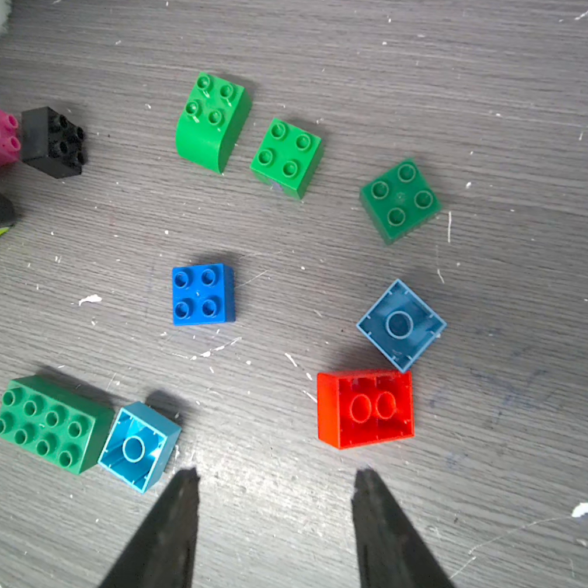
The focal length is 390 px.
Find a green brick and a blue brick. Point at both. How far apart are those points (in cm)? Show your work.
Green brick: pixel (48, 420), depth ≈ 23.0 cm
Blue brick: pixel (403, 325), depth ≈ 19.8 cm
Gap in the image plane ≈ 20.6 cm
Depth gap = 23.0 - 19.8 = 3.2 cm
Distance = √(gap in the image plane² + depth gap²) = √(20.6² + 3.2²) = 20.8 cm
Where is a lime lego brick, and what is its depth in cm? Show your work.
Location: (286, 162)
Edges: (261, 146), (314, 171)
Span in pixels = √((314 - 261)² + (171 - 146)²) = 59 px
Physical span ≈ 3.3 cm
Distance from the camera = focal length · physical span / span in pixels = 390 · 3.3 / 59 = 21.8 cm
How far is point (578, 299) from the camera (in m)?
0.201
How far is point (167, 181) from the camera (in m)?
0.256
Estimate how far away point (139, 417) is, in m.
0.219
